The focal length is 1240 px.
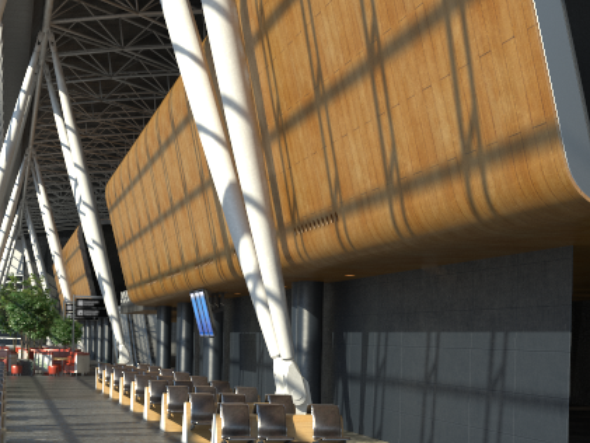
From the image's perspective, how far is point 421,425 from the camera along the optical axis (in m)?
20.4

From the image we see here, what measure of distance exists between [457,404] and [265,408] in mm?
3064

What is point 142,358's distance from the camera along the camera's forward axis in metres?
62.6

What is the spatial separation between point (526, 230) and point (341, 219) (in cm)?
535

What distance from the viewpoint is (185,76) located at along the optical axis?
966 inches

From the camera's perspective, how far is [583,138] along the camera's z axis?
11557 millimetres

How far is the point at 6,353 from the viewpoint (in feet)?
177

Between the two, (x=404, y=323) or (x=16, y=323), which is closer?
(x=404, y=323)

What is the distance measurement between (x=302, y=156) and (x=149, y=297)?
25325 millimetres

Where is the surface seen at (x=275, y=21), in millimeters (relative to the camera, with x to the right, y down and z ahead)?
(-330, -3106, 19945)

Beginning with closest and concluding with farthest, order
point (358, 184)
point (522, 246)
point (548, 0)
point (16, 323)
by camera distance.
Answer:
point (548, 0)
point (522, 246)
point (358, 184)
point (16, 323)

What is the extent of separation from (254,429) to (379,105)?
16.5 ft

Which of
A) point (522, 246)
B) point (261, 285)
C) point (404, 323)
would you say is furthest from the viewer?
point (261, 285)

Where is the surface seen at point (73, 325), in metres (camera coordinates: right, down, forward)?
(-10.64, 4.99, 58.71)

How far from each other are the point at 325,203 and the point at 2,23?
33.0 m

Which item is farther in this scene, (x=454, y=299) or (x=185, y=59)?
(x=185, y=59)

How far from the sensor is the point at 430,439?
65.2 ft

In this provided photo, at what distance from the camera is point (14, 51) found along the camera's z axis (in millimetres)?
54126

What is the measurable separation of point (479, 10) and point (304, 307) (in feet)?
45.5

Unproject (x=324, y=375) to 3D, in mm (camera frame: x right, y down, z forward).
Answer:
(634, 3307, 26553)

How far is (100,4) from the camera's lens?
58.4 metres

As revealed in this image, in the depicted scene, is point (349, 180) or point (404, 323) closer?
point (349, 180)

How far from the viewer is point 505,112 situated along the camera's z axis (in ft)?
40.9
